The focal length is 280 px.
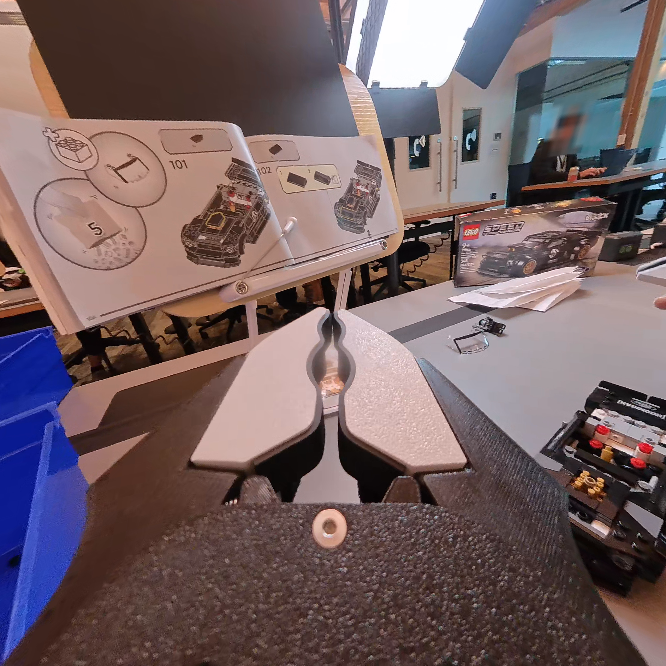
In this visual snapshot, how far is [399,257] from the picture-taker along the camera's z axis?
7.701 ft

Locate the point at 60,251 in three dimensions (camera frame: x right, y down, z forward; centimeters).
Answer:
(-17.2, -5.2, 18.2)

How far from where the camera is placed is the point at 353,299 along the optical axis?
87.68 inches

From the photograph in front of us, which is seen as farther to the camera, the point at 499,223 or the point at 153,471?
the point at 499,223

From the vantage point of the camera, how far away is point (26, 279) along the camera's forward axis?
1.82 m

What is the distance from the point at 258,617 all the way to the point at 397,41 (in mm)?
624

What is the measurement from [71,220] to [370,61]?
0.41 m

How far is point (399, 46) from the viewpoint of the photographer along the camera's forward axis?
433 mm

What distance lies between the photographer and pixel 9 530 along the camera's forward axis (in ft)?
0.75

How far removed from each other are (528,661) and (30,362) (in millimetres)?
550

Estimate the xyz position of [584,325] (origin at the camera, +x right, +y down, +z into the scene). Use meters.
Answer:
(0.371, -0.011, 0.412)

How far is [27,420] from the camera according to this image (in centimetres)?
22.4

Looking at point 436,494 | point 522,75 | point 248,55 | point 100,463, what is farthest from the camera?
point 522,75

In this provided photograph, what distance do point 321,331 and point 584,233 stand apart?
26.58 inches

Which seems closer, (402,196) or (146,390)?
(146,390)

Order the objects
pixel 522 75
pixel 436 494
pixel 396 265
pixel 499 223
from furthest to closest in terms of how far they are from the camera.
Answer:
pixel 522 75
pixel 396 265
pixel 499 223
pixel 436 494

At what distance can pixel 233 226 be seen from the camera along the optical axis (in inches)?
9.83

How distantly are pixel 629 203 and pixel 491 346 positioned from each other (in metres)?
4.14

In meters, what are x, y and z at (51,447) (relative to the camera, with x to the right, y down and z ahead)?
(-0.181, 0.074, 0.186)

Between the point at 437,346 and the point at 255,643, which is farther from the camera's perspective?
the point at 437,346

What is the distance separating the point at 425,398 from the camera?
0.08 m

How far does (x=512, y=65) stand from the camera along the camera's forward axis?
15.689ft

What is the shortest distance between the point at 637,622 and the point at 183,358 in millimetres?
573
